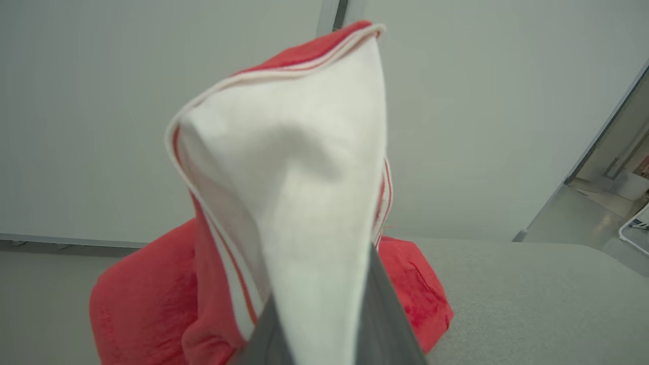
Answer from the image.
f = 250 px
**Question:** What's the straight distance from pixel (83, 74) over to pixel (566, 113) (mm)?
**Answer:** Roughly 1273 millimeters in a straight line.

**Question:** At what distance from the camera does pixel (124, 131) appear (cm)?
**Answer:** I'd say 52.3 centimeters.

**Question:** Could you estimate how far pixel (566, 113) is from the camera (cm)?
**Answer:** Roughly 74.3 centimeters.

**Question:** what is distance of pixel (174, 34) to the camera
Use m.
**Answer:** The camera is 0.456 meters from pixel (174, 34).

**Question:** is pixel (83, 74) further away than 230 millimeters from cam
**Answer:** yes

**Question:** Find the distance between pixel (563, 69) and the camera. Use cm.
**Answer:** Roughly 65.7 centimeters.

